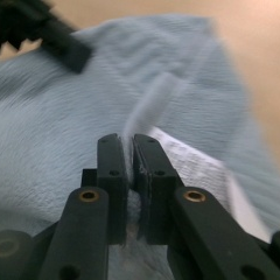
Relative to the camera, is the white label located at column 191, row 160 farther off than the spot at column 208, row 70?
no

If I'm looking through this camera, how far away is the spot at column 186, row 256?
6.9 cm or so.

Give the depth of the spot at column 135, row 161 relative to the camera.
I'd estimate 9.7 cm.

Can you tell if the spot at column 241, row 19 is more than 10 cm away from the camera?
yes

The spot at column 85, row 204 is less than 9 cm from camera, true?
yes

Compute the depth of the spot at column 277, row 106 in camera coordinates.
Its depth is about 20.0 cm.

